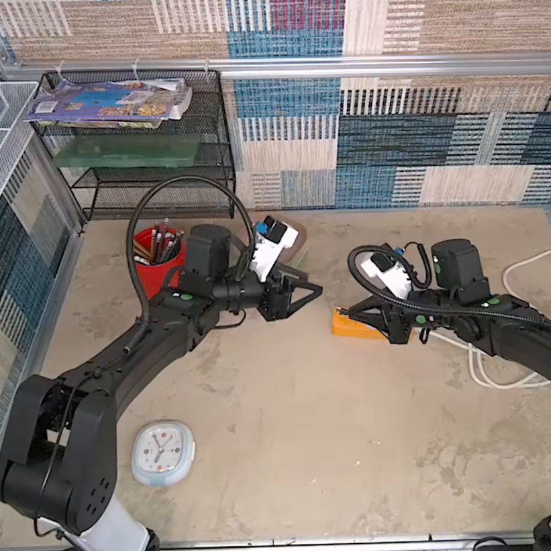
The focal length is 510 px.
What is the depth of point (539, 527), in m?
0.686
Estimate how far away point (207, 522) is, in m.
0.806
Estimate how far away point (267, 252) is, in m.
0.753
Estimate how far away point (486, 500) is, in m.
0.823
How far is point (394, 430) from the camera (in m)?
0.895
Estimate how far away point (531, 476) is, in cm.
84.8
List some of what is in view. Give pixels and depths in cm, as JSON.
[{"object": "black wire mesh shelf", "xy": [183, 165], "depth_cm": 95.1}, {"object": "colourful magazine on shelf", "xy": [145, 103], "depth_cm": 83.0}, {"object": "green folder in shelf", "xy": [84, 150], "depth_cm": 100.8}]
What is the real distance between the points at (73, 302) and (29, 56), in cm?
48.6
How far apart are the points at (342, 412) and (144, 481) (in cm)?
35.3
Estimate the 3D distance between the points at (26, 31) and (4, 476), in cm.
78.2
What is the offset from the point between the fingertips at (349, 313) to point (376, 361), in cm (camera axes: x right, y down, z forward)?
6.4, 10.6, 12.9
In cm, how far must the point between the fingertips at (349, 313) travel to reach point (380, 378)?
18.6
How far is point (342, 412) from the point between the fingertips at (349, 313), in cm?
20.3
